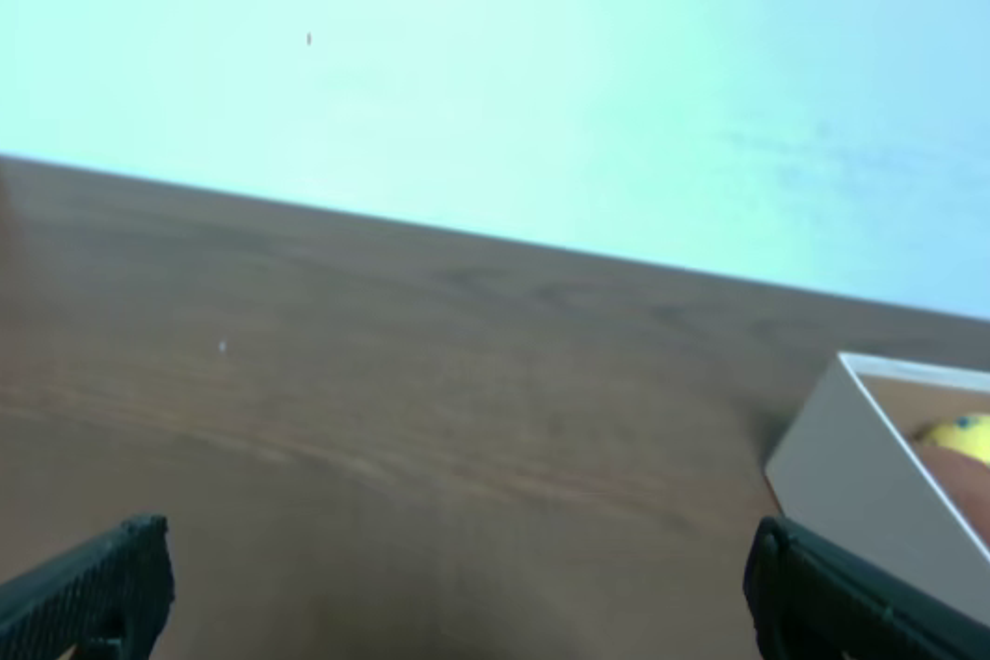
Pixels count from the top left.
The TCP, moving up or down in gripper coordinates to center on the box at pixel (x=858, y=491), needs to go 0.14 metres down.
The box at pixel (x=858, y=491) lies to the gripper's right.
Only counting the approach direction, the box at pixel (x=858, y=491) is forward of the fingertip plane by 0.17 metres.
